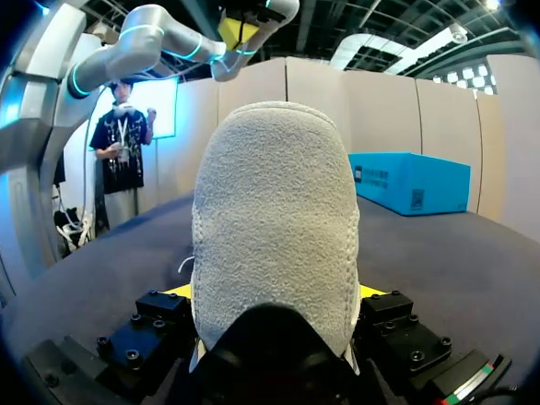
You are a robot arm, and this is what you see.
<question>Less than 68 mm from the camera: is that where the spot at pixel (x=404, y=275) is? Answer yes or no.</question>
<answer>no</answer>
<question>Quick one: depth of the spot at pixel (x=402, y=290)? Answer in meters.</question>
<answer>That's 0.137 m.</answer>
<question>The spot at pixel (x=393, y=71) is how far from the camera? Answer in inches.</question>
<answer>Maybe 137.4 in.</answer>
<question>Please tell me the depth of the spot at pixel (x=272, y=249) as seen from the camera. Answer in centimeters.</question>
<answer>About 6.4 cm from the camera.</answer>
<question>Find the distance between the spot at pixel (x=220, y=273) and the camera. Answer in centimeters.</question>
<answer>The camera is 6.6 cm from the spot at pixel (x=220, y=273).</answer>
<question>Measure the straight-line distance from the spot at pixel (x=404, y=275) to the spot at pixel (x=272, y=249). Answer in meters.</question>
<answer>approx 0.180 m</answer>
